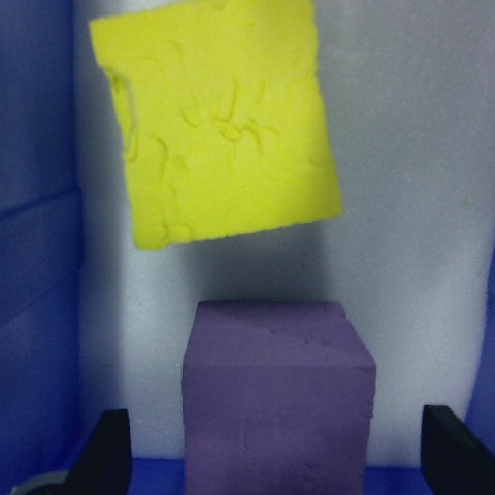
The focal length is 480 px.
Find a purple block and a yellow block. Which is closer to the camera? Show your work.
Purple block: pixel (278, 381), depth: about 14.6 cm
Yellow block: pixel (215, 85), depth: about 12.3 cm
Depths: 12.3 < 14.6
Closer: yellow block
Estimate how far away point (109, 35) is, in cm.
12.1
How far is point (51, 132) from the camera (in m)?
0.165
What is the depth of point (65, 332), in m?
0.189
